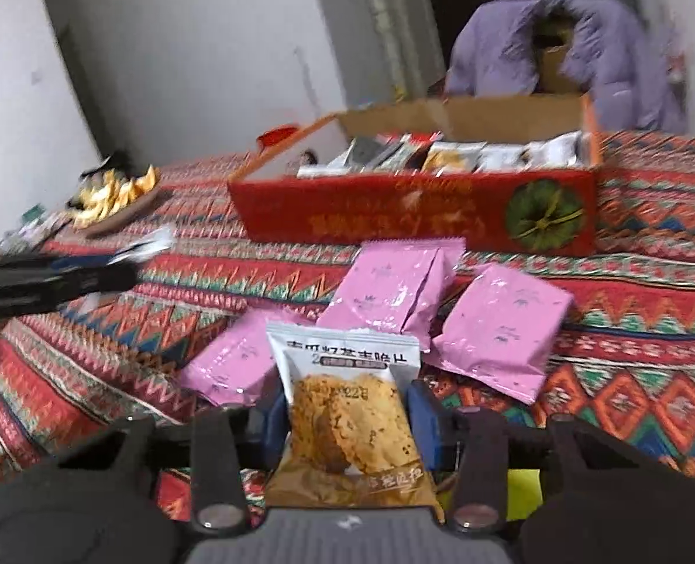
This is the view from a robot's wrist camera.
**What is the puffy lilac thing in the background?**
A padded jacket

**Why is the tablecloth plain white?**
The tablecloth isn't plain white; it has a colourful pattern with a lot of red.

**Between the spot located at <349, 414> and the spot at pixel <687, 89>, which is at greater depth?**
the spot at pixel <687, 89>

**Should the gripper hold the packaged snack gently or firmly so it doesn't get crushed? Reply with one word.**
Gently

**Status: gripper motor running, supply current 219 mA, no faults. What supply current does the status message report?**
The reported supply current is 219 mA.

